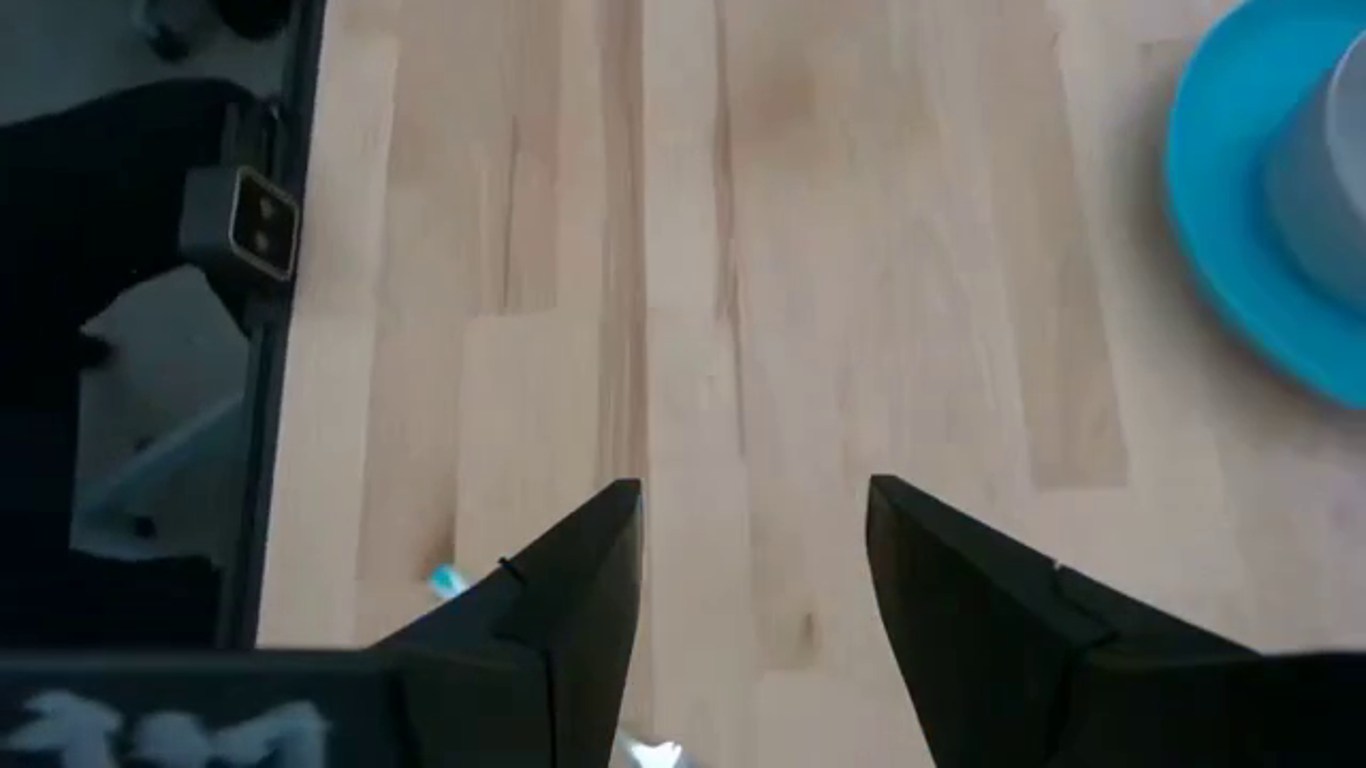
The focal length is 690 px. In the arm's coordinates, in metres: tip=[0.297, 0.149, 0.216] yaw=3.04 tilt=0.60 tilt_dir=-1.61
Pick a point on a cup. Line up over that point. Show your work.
Cup: pixel (1315, 158)
Going straight down, the gripper lands at: (728, 538)
Gap right in the picture ≈ 0.267 m
Gap up in the picture ≈ 0.166 m
Picture right, in the arm's axes = (cos(yaw), sin(yaw)) = (cos(3.04), sin(3.04)) = (-0.995, 0.101)
Picture up, in the arm's axes = (-sin(yaw), cos(yaw)) = (-0.101, -0.995)
Move = gap right * picture right + gap up * picture up = 0.267 * (-0.995, 0.101) + 0.166 * (-0.101, -0.995) = (-0.282, -0.138) m
Goal = tip + move = (0.297, 0.149) + (-0.282, -0.138) = (0.015, 0.011) m
Distance to move = sqrt((-0.282)^2 + (-0.138)^2) = 0.314 m
Lined up before the move (within 0.02 m)? 0.314 >= 0.02, so no
